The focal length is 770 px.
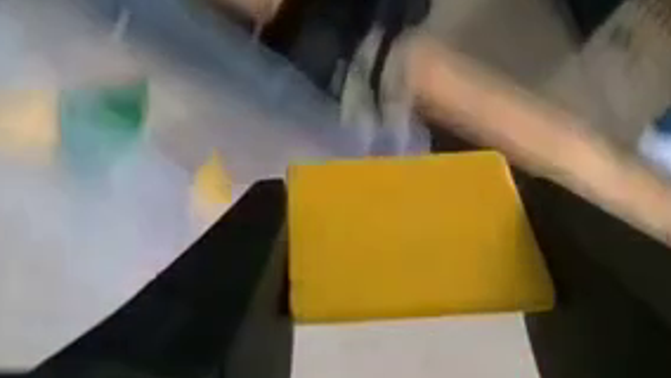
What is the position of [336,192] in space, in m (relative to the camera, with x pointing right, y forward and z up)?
(0.000, 0.100, 0.000)

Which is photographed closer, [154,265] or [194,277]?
[194,277]

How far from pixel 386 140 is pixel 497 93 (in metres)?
0.218

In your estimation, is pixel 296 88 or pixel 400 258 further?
pixel 296 88

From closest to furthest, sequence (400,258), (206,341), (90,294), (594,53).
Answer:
1. (206,341)
2. (400,258)
3. (90,294)
4. (594,53)

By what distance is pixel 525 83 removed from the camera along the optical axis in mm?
2591

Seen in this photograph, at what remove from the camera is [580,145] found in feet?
2.169

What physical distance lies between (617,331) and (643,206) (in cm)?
60.3

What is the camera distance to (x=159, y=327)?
0.221 ft

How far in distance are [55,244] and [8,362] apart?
0.057m

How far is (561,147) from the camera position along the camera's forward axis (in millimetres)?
637

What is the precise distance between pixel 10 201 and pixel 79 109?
70mm

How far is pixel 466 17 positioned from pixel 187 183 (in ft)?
8.005

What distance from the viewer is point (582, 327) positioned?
8.3cm

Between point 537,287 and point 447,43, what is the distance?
2.467 m

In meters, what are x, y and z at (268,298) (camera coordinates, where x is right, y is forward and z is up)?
(-0.007, 0.083, -0.011)

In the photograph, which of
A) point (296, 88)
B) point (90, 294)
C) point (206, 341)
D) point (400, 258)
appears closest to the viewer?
point (206, 341)

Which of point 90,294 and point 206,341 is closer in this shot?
point 206,341

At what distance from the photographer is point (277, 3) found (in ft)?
1.452

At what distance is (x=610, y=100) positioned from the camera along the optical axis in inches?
114.06

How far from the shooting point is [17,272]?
0.312m

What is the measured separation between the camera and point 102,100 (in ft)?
1.286

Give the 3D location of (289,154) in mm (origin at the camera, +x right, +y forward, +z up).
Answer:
(-27, 452, 21)
